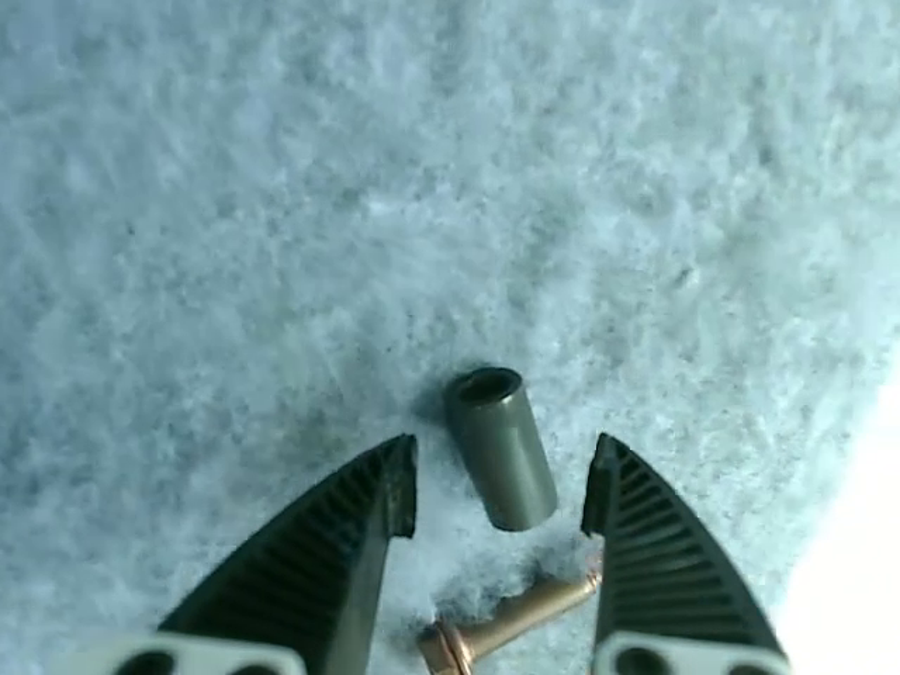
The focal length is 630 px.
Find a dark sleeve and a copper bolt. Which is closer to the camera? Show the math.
Dark sleeve: pixel (501, 447), depth ≈ 13.8 cm
Copper bolt: pixel (509, 622), depth ≈ 16.1 cm
Compare the depths: 13.8 < 16.1
Answer: dark sleeve
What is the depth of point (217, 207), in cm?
11.9
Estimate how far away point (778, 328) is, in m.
0.169
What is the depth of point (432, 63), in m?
0.123
